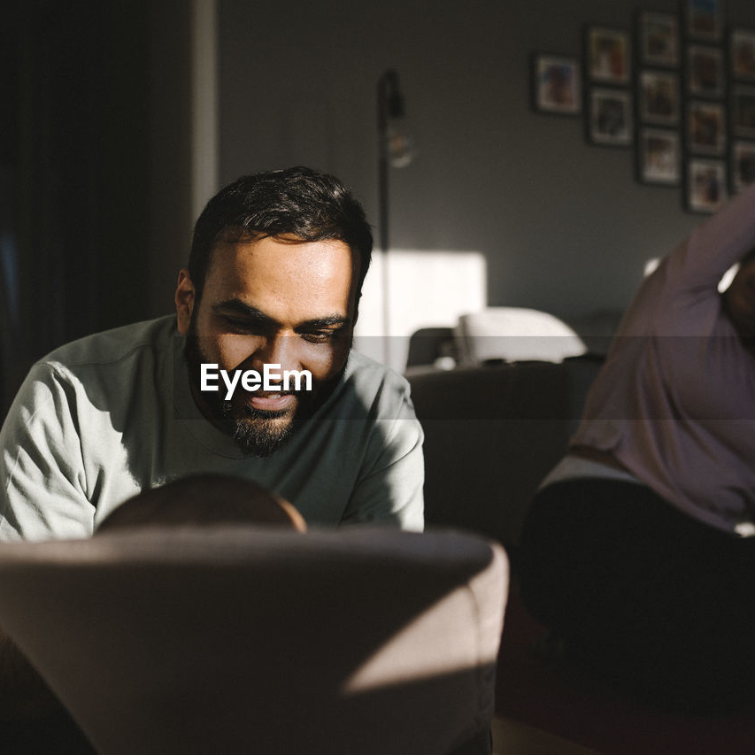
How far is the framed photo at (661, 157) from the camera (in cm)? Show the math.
Opposite edges: (659, 128), (659, 186)
Physical size ~ 25.4 cm
Size in the image = 186 - 128 = 58 px
Focal length ~ 830 px
Distance = focal length * physical size / size in the image = 830 * 25.4 / 58 = 363.5 cm
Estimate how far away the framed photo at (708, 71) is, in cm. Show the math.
Opposite edges: (705, 44), (705, 98)
Physical size ~ 24.1 cm
Size in the image = 98 - 44 = 54 px
Distance = focal length * physical size / size in the image = 830 * 24.1 / 54 = 370.4 cm
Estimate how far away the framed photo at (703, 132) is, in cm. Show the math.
Opposite edges: (706, 101), (706, 155)
Physical size ~ 24.6 cm
Size in the image = 155 - 101 = 54 px
Distance = focal length * physical size / size in the image = 830 * 24.6 / 54 = 378.1 cm
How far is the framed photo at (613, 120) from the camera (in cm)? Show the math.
Opposite edges: (610, 88), (610, 146)
Physical size ~ 24.9 cm
Size in the image = 146 - 88 = 58 px
Distance = focal length * physical size / size in the image = 830 * 24.9 / 58 = 356.3 cm
